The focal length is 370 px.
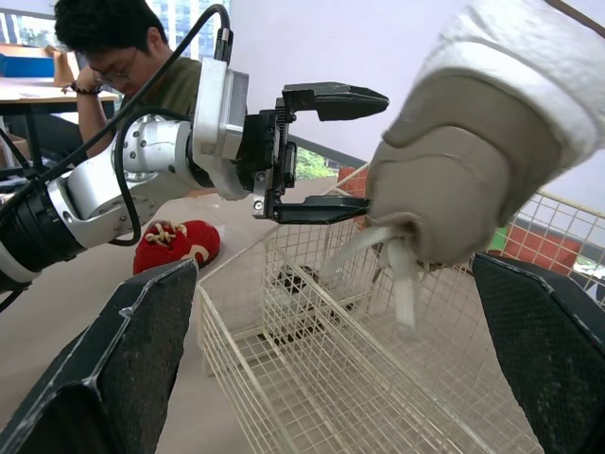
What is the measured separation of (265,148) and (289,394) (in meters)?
0.209

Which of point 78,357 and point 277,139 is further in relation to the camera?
point 277,139

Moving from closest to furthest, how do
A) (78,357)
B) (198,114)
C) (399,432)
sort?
1. (78,357)
2. (198,114)
3. (399,432)

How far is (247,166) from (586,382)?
0.764 ft

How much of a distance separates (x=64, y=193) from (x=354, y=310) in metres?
0.297

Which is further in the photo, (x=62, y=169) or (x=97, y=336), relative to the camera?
(x=62, y=169)

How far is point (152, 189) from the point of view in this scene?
28.1cm

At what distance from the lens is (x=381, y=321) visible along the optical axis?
1.377 feet

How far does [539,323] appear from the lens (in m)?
0.072

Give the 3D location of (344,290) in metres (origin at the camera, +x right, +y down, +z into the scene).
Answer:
(0.048, 0.070, 0.428)

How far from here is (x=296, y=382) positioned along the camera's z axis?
33.0cm

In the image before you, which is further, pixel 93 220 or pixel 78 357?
pixel 93 220

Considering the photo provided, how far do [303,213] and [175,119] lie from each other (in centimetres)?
12.0

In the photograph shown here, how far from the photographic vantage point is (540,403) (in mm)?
72

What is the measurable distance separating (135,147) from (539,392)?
27.1cm

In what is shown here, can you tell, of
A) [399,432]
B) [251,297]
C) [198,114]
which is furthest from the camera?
[251,297]

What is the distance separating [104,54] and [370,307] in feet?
2.758

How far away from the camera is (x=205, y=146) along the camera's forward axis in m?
0.225

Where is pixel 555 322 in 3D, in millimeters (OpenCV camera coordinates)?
(46, 17, 67)

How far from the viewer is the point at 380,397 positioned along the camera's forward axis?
1.064 ft

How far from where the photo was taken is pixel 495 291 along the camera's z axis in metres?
0.089

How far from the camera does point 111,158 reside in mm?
274

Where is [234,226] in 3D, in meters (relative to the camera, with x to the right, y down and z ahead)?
(-0.106, -0.005, 0.586)
